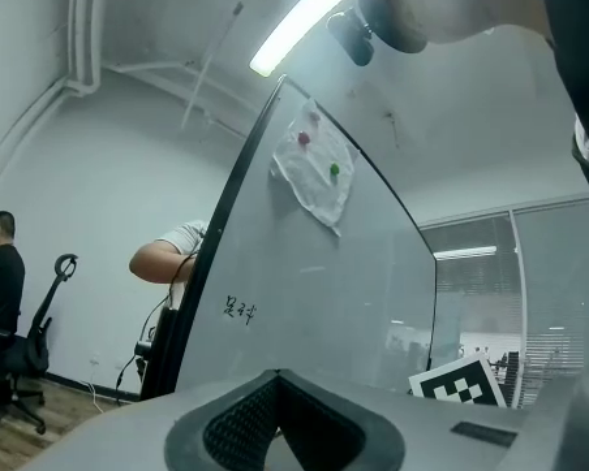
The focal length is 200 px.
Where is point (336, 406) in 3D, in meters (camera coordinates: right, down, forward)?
(0.018, 0.065, 0.058)

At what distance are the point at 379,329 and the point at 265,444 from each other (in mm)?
504

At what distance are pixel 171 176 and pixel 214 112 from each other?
108.3cm

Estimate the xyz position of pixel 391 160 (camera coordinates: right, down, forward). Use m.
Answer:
(1.367, -1.092, 2.676)

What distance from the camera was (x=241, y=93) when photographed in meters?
2.149

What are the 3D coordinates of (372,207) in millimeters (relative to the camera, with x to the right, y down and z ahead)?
(213, -81, 536)

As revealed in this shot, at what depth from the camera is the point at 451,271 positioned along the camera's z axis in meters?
1.518

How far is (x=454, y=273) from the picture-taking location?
1.490 metres

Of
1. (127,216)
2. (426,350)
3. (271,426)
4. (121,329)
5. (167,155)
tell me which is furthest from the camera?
(167,155)

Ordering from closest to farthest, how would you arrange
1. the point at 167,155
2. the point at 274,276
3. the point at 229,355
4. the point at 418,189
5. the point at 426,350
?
the point at 229,355
the point at 274,276
the point at 426,350
the point at 167,155
the point at 418,189

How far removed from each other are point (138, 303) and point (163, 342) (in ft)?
5.957

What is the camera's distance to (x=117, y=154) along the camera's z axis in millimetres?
1521

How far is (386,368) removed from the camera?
485 mm

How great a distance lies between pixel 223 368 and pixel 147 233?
6.257 feet

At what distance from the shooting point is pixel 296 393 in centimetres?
7.3

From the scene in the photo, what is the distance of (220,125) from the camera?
240.3 centimetres

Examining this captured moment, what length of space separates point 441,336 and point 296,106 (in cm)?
181.0

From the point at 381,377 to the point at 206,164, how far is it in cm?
247.1

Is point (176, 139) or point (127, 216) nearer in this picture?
point (127, 216)

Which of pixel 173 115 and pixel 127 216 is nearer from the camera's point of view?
pixel 127 216

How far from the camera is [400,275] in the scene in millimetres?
610

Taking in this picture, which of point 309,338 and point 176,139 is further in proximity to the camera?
point 176,139

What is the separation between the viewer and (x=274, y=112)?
36.1 centimetres
